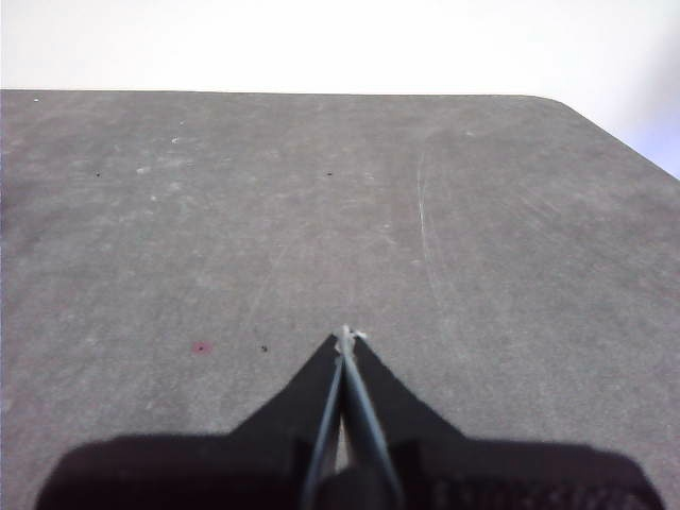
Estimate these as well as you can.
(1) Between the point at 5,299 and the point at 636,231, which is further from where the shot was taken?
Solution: I'd go with the point at 636,231.
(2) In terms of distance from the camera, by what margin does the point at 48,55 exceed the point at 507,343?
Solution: Looks like 35.2 centimeters.
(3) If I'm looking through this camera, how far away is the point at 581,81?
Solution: 75.0 centimeters.
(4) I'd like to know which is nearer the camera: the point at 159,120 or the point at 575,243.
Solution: That would be the point at 575,243.
